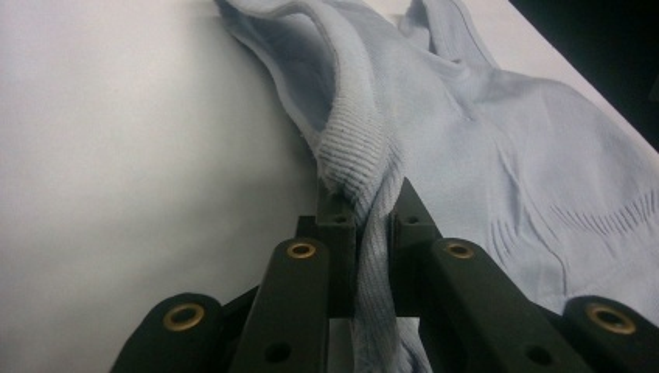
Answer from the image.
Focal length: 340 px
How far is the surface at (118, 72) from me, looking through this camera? Approx. 17.1 cm
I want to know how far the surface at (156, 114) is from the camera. Approx. 16.7 cm
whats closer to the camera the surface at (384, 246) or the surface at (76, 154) The surface at (384, 246)
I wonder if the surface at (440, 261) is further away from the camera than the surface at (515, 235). No
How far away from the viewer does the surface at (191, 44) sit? Approx. 19.9 cm
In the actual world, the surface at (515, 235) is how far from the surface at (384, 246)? Approx. 15.8 cm
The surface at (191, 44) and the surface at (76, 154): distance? Approx. 9.4 cm
